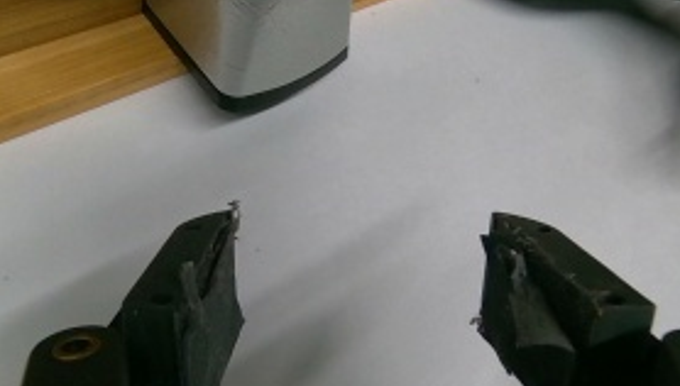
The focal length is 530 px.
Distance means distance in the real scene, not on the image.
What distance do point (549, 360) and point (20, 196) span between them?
13.7cm

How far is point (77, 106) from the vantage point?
0.508 ft

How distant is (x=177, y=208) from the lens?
152 mm

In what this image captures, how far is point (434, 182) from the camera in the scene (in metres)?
0.179

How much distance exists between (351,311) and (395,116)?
0.241 ft

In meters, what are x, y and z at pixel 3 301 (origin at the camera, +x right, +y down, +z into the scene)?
(-0.085, 0.028, 0.128)

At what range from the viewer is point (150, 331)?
6.9 centimetres

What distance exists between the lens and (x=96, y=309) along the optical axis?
0.133 meters

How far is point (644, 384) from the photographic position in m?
0.073

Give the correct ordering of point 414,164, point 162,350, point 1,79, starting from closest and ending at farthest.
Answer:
1. point 162,350
2. point 1,79
3. point 414,164

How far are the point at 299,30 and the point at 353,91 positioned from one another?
0.154ft

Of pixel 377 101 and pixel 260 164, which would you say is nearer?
pixel 260 164

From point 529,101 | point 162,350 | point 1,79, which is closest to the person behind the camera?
point 162,350

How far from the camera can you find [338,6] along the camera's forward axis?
14.7cm

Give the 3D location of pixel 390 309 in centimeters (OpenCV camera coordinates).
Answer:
(1.5, 3.4, 15.3)

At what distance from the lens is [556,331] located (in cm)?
7.9

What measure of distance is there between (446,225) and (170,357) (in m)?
0.118

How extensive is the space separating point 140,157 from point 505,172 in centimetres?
12.2

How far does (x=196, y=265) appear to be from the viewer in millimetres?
81

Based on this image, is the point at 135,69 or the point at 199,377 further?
the point at 135,69

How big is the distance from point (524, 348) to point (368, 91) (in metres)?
0.125

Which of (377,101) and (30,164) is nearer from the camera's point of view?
(30,164)

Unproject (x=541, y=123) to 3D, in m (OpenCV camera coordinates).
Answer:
(0.076, -0.026, 0.207)
